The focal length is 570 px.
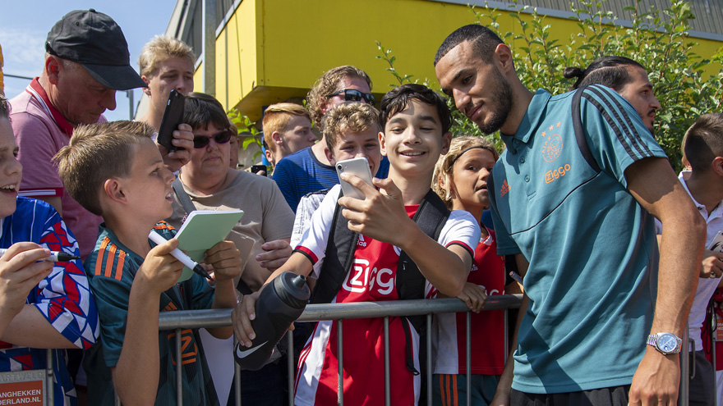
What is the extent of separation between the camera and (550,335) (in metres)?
2.22

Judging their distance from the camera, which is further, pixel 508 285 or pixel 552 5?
pixel 552 5

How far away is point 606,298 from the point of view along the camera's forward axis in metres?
2.07

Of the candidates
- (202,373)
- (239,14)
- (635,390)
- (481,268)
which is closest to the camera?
(635,390)

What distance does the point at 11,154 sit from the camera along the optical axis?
2.00 m

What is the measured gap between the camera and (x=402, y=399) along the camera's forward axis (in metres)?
2.45

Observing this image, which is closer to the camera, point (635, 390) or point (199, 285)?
point (635, 390)

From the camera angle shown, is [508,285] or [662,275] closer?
[662,275]

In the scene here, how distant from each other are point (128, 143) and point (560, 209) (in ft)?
5.68

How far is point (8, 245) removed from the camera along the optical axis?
6.62ft

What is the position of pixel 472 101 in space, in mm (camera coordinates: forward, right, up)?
(2564, 500, 461)

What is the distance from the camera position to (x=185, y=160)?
2982 millimetres

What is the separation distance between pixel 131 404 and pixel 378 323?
1.05m

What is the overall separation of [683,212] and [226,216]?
5.11 feet

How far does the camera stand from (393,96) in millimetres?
2781

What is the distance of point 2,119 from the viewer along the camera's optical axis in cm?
201

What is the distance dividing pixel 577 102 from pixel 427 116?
74cm

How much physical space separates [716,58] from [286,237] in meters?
3.86

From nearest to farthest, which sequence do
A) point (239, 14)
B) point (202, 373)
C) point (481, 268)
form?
point (202, 373) → point (481, 268) → point (239, 14)

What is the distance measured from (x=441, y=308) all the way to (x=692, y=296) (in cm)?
101

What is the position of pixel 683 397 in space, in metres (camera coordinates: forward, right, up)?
(2.49, 1.42, -0.85)

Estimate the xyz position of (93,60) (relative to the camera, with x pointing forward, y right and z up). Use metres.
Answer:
(2.96, -1.40, 0.75)

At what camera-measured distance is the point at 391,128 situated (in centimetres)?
273
